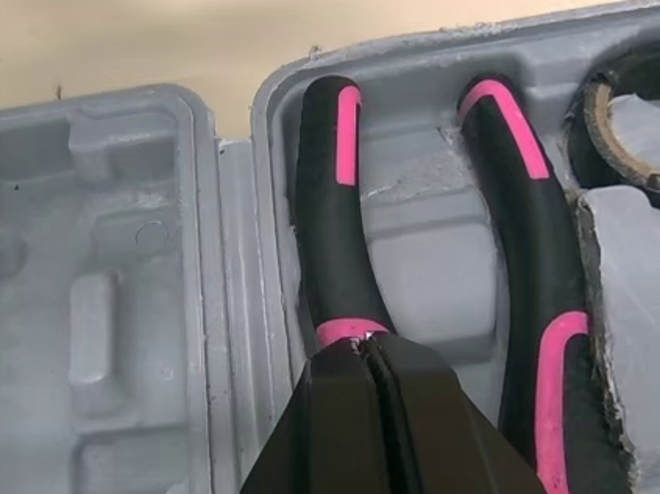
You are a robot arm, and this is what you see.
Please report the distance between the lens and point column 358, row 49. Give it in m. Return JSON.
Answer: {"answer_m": 0.142}
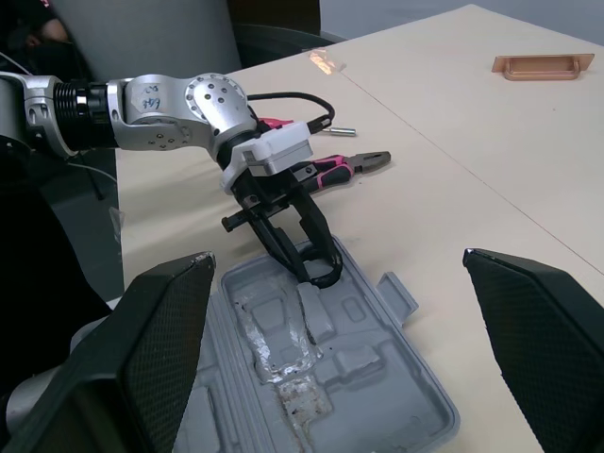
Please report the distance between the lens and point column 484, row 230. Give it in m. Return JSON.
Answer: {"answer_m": 0.362}
